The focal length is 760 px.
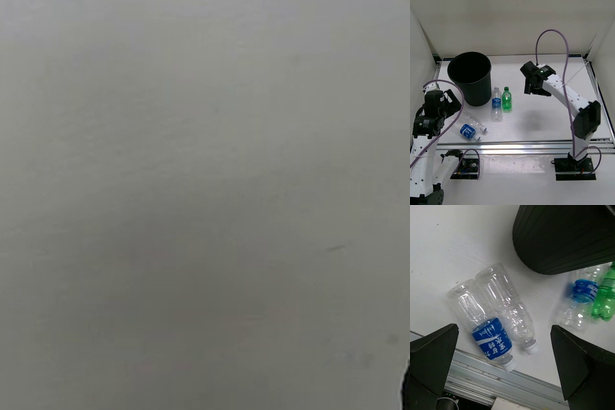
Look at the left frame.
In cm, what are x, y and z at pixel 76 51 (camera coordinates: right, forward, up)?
(-4.8, 29.0, 5.7)

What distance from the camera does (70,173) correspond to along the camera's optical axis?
0.300 m

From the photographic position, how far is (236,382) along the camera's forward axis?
13.00 inches

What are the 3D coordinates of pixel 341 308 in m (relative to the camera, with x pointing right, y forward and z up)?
(0.059, 0.328, -0.045)

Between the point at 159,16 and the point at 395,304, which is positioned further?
the point at 395,304

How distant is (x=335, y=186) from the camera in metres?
0.315

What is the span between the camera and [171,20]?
0.956 ft

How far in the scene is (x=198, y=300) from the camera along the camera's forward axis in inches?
12.54

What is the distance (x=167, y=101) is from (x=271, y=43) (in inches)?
1.80

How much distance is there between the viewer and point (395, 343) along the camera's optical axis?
1.099ft

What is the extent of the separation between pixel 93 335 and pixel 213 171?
8.6 centimetres

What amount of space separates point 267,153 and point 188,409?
11.8 cm

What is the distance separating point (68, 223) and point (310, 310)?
0.359ft

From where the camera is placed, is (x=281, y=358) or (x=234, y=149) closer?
(x=234, y=149)

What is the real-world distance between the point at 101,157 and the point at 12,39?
0.177ft

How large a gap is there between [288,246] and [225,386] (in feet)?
0.225

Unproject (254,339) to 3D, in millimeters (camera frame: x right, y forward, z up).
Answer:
(21, 326, -59)

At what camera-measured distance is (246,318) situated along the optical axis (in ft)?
1.060

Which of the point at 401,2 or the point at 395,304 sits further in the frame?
the point at 395,304

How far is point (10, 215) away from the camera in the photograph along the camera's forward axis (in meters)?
0.301

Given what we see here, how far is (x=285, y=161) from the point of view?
1.015 ft
